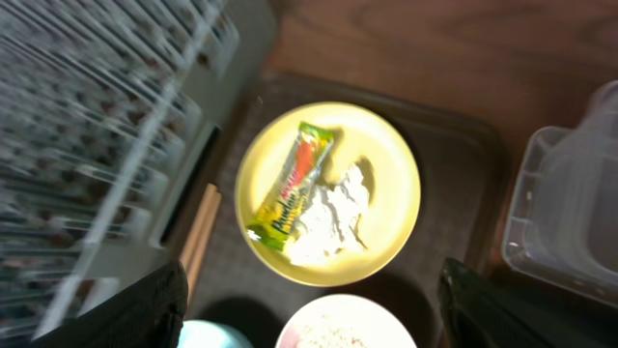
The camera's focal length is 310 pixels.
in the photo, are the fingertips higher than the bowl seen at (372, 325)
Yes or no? Yes.
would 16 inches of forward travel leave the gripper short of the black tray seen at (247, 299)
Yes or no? No.
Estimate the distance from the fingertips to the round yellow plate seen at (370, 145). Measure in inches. 10
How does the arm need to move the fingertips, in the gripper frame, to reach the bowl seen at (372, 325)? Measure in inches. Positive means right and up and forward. [2, -6, 5]
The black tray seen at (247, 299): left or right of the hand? left
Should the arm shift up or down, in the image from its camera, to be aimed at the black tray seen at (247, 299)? down
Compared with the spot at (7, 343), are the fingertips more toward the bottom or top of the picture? Top.
